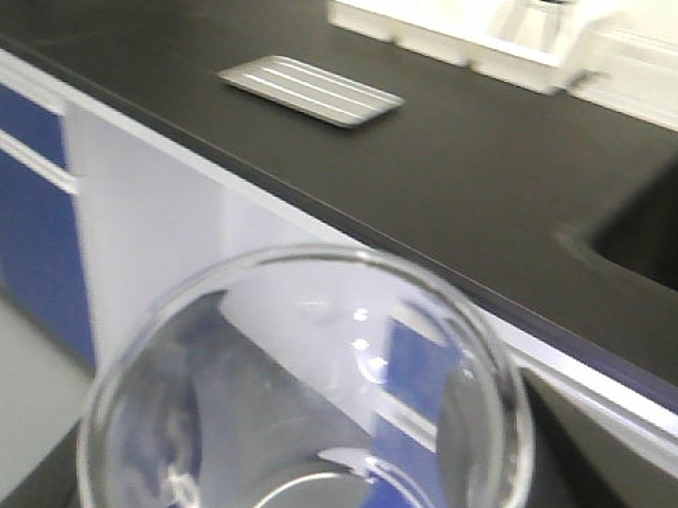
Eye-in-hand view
Kindly provide the distance between the spot at pixel [663, 437] and the silver tray near [309, 90]. A rough figure will do.
26 inches
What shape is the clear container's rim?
round
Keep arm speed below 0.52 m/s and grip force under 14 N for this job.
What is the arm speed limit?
0.52 m/s
Say the depth of the spot at pixel [418, 463]. A rough figure will do.
5 inches
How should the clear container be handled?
gently, without squeezing hard
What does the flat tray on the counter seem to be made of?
metal
